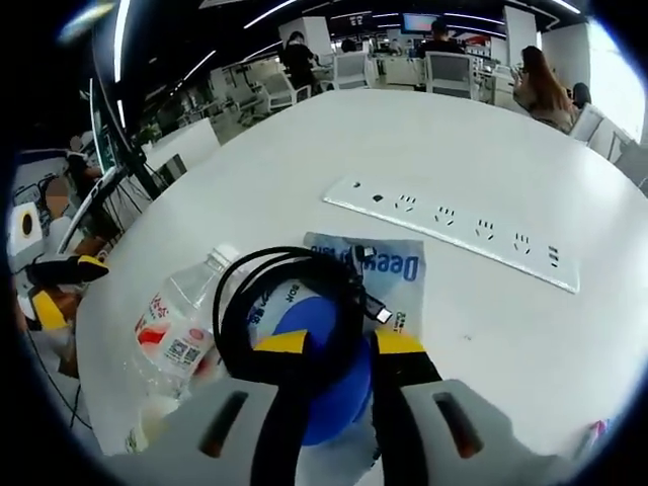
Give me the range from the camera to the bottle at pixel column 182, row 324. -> Around 10.8 cm.
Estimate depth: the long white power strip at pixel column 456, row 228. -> 17.2 cm, roughly.
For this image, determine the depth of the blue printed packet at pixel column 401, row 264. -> It's about 13.0 cm away.
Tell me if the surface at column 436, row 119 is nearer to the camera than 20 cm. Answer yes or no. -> No.
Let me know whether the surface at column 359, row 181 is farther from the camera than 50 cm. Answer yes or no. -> No.
